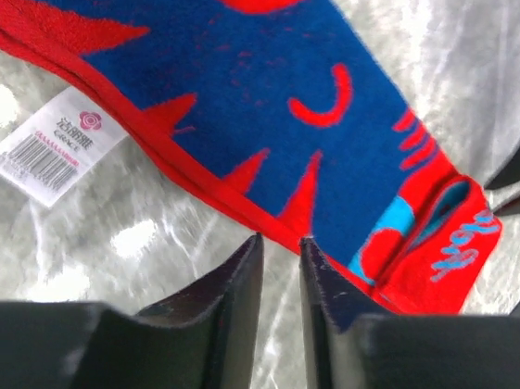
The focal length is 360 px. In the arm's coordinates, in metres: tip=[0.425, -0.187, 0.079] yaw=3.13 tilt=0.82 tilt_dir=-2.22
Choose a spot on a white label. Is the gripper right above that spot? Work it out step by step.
White label: pixel (50, 152)
Where the gripper would land: (225, 210)
Offset right in the picture ≈ -0.076 m
Offset up in the picture ≈ 0.036 m
Picture right, in the arm's axes = (cos(yaw), sin(yaw)) = (cos(3.13), sin(3.13)) = (-1.000, 0.012)
Picture up, in the arm's axes = (-sin(yaw), cos(yaw)) = (-0.012, -1.000)
Move = offset right * picture right + offset up * picture up = -0.076 * (-1.000, 0.012) + 0.036 * (-0.012, -1.000) = (0.076, -0.037) m
Goal = tip + move = (0.425, -0.187) + (0.076, -0.037) = (0.501, -0.224) m
Length of the move = sqrt(0.076^2 + (-0.037)^2) = 0.085 m
Lined up (within 0.02 m)? 0.085 >= 0.02, so no
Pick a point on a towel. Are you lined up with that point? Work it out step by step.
Towel: pixel (242, 81)
Where the gripper would land: (225, 210)
Offset right in the picture ≈ 0.010 m
Offset up in the picture ≈ 0.067 m
Picture right, in the arm's axes = (cos(yaw), sin(yaw)) = (cos(3.13), sin(3.13)) = (-1.000, 0.012)
Picture up, in the arm's axes = (-sin(yaw), cos(yaw)) = (-0.012, -1.000)
Move = offset right * picture right + offset up * picture up = 0.010 * (-1.000, 0.012) + 0.067 * (-0.012, -1.000) = (-0.011, -0.067) m
Goal = tip + move = (0.425, -0.187) + (-0.011, -0.067) = (0.414, -0.254) m
Length of the move = sqrt((-0.011)^2 + (-0.067)^2) = 0.068 m
Lined up (within 0.02 m)? 0.068 >= 0.02, so no
